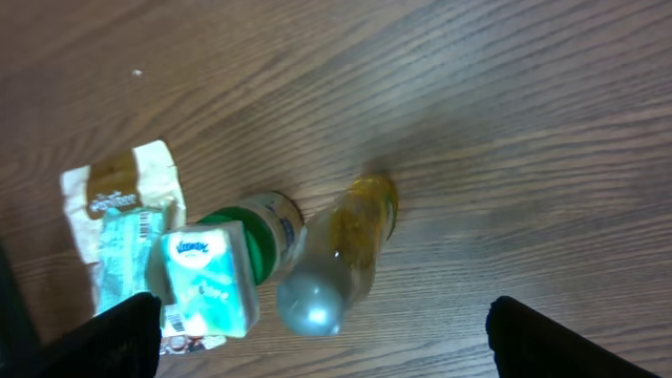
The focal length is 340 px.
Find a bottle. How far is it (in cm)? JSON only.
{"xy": [328, 282], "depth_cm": 14.2}
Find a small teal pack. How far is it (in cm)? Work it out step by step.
Pixel: (204, 250)
Opposite edges: (199, 226), (222, 334)
Apparent size = sqrt((222 - 199)**2 + (334 - 226)**2) = 110 px
True size ~ 7.5 cm
Depth = focal length * true size / apparent size = 340 * 7.5 / 110 = 23.2 cm
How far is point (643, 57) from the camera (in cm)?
22.5
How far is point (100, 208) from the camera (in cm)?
35.9
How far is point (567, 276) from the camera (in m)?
0.263
